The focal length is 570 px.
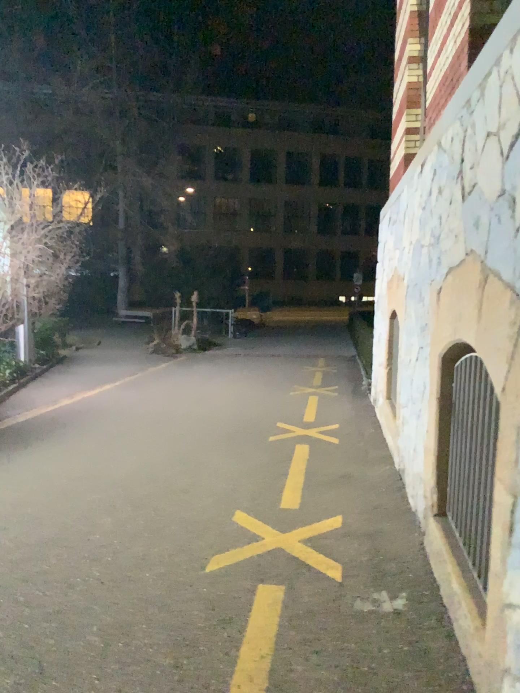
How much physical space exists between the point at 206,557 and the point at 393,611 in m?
1.19

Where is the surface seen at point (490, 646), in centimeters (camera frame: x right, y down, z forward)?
(78, 104, 193)

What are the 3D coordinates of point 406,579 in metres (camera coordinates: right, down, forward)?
(0.84, 1.37, 3.26)

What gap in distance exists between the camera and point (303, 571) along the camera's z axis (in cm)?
334

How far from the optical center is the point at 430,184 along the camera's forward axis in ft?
12.0

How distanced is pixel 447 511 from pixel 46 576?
7.54ft

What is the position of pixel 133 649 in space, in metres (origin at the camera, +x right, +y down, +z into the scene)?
(-0.58, 1.43, 2.63)

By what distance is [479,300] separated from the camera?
2457mm

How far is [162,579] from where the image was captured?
326 cm

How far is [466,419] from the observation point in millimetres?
2734

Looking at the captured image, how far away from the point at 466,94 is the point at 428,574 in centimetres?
258

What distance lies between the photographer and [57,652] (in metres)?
2.60

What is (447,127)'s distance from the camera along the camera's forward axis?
10.6 ft

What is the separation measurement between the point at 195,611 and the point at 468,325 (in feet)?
6.44

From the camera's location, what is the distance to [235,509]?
4344 mm

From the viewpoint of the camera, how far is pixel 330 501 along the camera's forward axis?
14.6 ft
